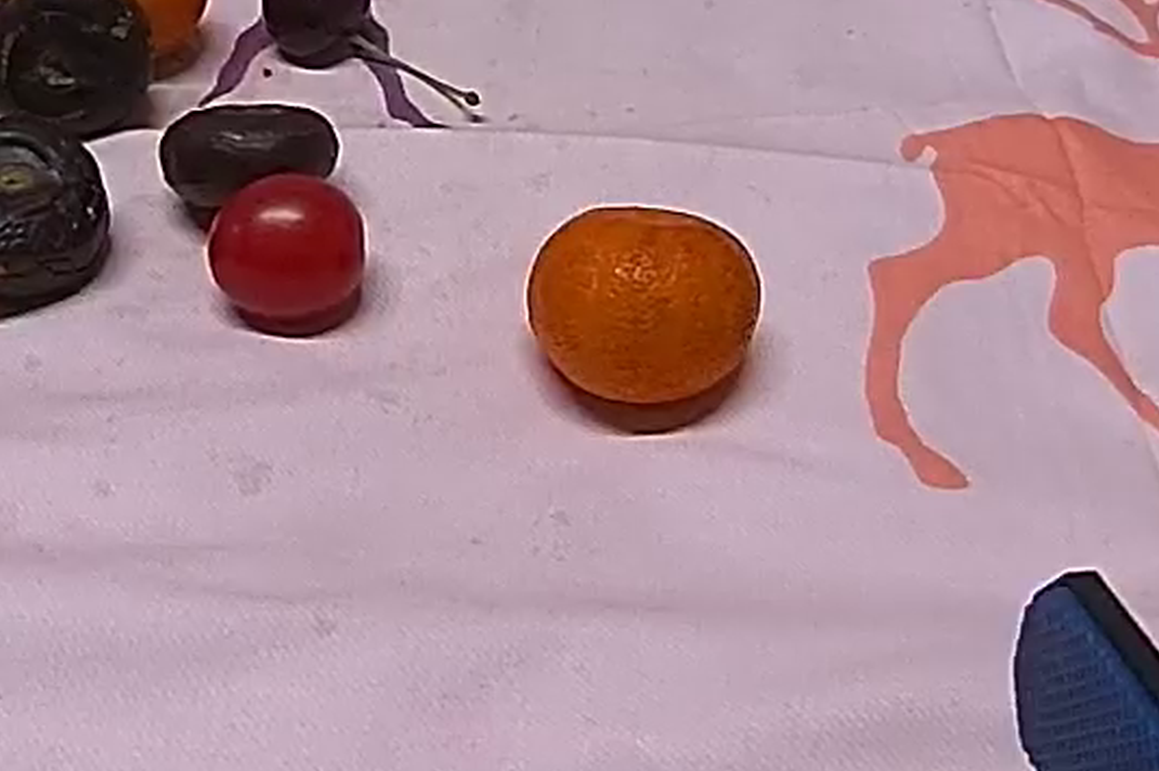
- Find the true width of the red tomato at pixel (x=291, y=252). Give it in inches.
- around 1.2 in
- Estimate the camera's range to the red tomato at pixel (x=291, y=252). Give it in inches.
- around 10.1 in
